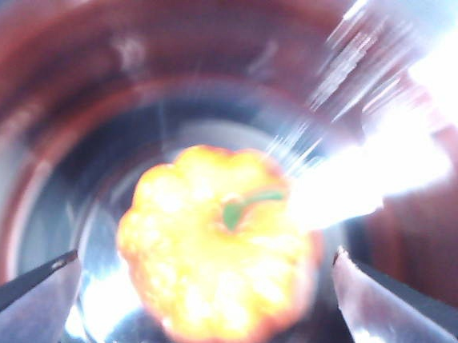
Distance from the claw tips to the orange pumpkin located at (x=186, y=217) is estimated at 1.8 cm.
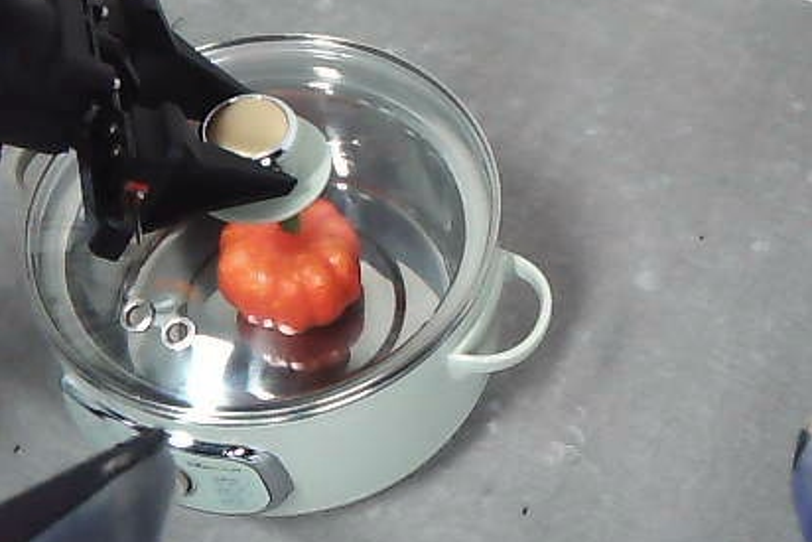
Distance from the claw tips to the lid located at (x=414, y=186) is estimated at 41.0 cm.
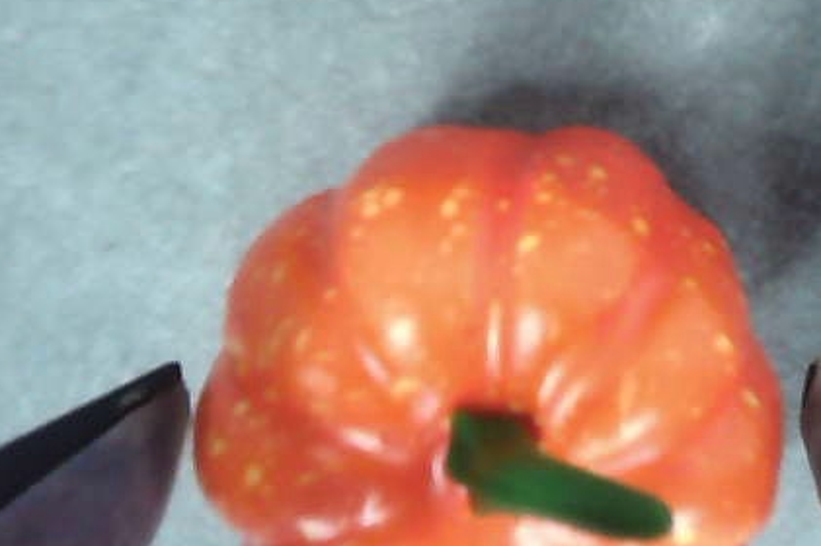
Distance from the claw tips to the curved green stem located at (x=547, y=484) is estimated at 4.9 cm.
